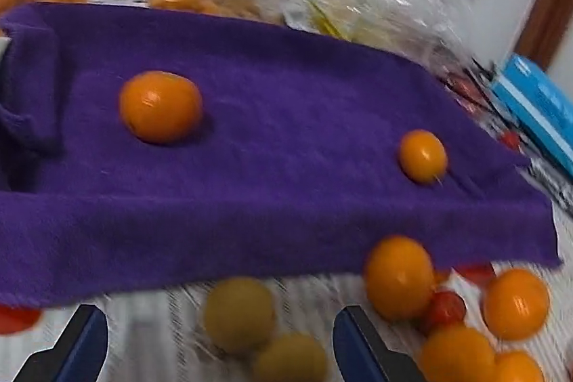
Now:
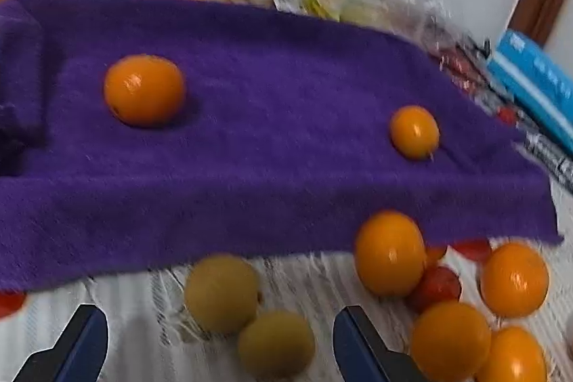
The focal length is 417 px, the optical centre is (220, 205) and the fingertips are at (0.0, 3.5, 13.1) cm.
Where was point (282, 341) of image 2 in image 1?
[296, 363]
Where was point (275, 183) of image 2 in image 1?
[289, 205]
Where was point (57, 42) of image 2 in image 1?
[72, 52]
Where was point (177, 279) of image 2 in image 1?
[192, 298]
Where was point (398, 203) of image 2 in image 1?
[408, 228]
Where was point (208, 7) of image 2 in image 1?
[224, 24]
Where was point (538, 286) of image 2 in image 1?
[539, 309]
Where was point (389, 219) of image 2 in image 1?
[398, 242]
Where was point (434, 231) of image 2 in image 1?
[441, 255]
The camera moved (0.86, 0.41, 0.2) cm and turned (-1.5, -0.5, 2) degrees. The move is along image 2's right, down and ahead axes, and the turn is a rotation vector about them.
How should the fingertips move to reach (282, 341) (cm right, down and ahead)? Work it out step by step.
Same point in image 1: (296, 363)
Lens distortion: too large to triangulate
Depth ≈ 12.7 cm
Right of the camera ≈ 2.0 cm
Down from the camera ≈ 4.3 cm
Offset = (right, down, depth) - fingertips = (2.0, 4.3, 12.7) - (0.0, 3.5, 13.1) = (2.0, 0.8, -0.4) cm
Is that point where the fingertips would close? maybe
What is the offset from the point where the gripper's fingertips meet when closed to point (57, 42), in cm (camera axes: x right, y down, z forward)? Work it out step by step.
Same point in image 1: (72, 52)
Lens distortion: too large to triangulate
Depth ≈ 25.8 cm
Right of the camera ≈ -11.3 cm
Down from the camera ≈ -11.3 cm
Offset = (right, down, depth) - fingertips = (-11.3, -11.3, 25.8) - (0.0, 3.5, 13.1) = (-11.3, -14.8, 12.7) cm
Is that point where the fingertips would close? no
